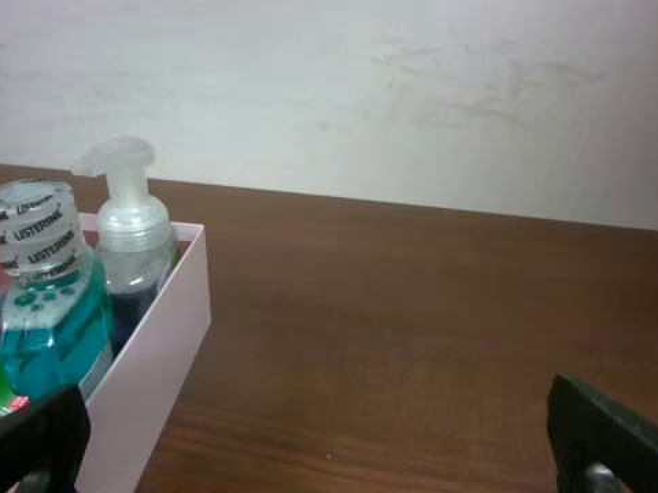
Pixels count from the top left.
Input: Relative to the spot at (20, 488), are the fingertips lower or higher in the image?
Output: higher
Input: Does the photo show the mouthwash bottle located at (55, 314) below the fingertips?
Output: no
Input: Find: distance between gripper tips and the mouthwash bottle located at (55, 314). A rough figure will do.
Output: 12 centimetres
